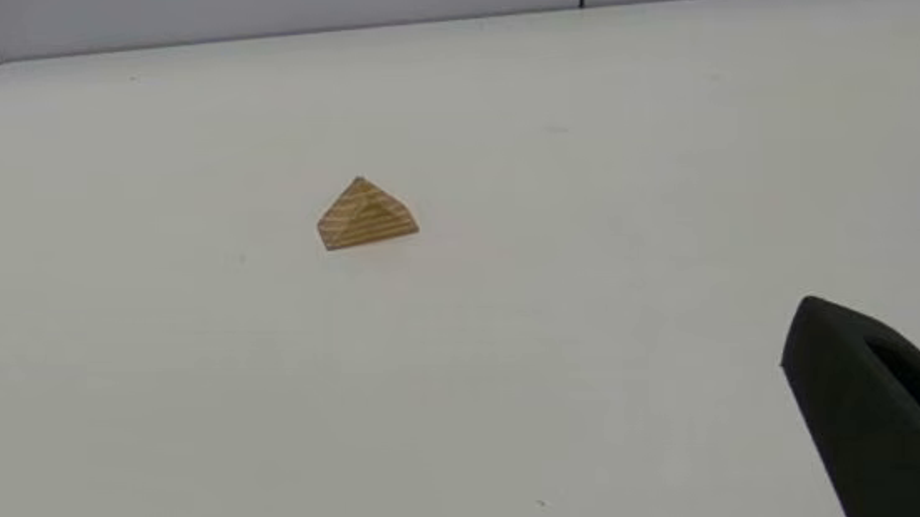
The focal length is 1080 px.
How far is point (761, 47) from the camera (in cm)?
65.8
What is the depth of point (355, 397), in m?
0.46
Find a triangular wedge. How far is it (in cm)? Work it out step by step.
Pixel: (367, 216)
Edges: (318, 220), (403, 203)
Apparent size = √((403 − 318)² + (220 − 203)²) = 87 px
Real size ≈ 4.4 cm
Distance = focal length × real size ÷ apparent size = 1080 × 4.4 ÷ 87 = 54.6 cm
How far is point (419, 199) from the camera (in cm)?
56.5
